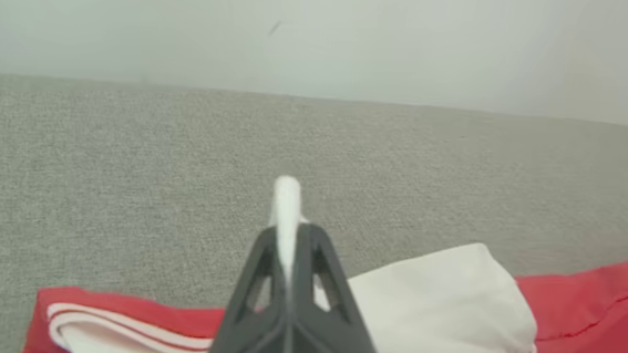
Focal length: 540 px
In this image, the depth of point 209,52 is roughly 55 cm.
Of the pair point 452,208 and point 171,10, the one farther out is point 171,10.
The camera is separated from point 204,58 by 55 cm.
